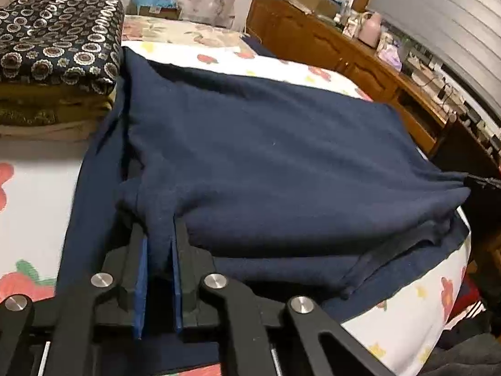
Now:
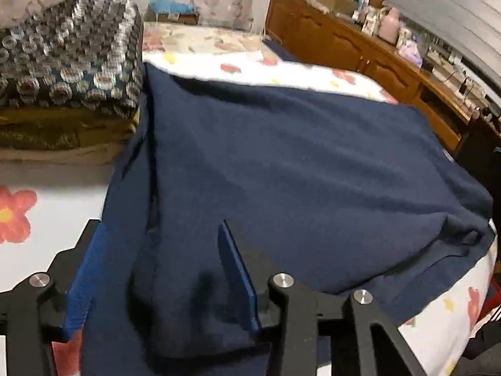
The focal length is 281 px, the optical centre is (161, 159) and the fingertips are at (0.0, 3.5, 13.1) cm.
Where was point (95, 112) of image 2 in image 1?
[73, 88]
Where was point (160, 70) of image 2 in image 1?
[138, 54]
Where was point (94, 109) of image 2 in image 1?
[73, 84]
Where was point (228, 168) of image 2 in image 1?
[200, 150]
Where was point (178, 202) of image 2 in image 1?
[150, 179]
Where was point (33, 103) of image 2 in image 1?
[15, 78]
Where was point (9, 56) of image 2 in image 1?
out of view
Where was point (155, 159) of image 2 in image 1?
[129, 137]
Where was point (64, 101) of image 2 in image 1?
[44, 76]
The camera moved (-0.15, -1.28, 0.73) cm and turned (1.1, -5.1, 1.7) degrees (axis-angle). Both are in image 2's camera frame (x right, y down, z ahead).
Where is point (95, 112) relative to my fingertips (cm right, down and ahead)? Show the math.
In image 1: (73, 88)
Lens distortion: too large to triangulate
Estimated depth ≈ 18.8 cm
Right of the camera ≈ -4.6 cm
Down from the camera ≈ -3.2 cm
Offset = (right, down, depth) - fingertips = (-4.6, -3.2, 18.8) - (0.0, 3.5, 13.1) = (-4.6, -6.7, 5.7) cm
Between the fingers? no
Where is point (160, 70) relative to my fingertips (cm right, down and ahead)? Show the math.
In image 1: (138, 54)
Lens distortion: small
With the camera's turn undone = (138, 54) rotated by (-1.1, 5.1, -1.7) degrees = (160, 61)
Disparity in y = 61 - 70 = -9 px, too small to triangulate
Estimated depth ≈ 27.6 cm
Right of the camera ≈ -0.2 cm
Down from the camera ≈ -9.1 cm
Offset = (right, down, depth) - fingertips = (-0.2, -9.1, 27.6) - (0.0, 3.5, 13.1) = (-0.2, -12.6, 14.5) cm
Between the fingers? no
